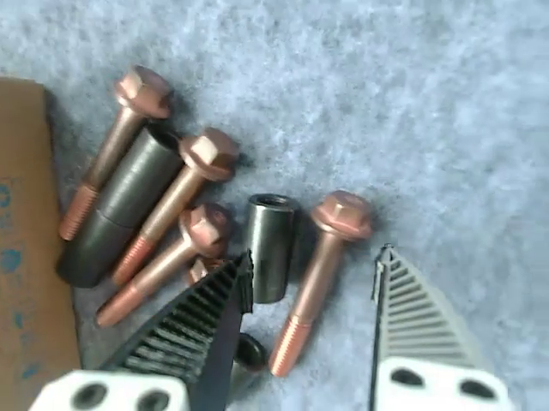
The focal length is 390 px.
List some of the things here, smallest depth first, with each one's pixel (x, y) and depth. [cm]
copper flange bolt: [342, 217]; 11.7 cm
copper flange bolt: [210, 155]; 12.1 cm
copper flange bolt: [142, 94]; 12.2 cm
dark metal cylinder: [273, 219]; 12.3 cm
copper flange bolt: [206, 229]; 12.7 cm
dark metal cylinder: [145, 172]; 12.8 cm
copper flange bolt: [202, 266]; 13.7 cm
dark metal cylinder: [250, 361]; 14.3 cm
brown cardboard box: [39, 341]; 14.8 cm

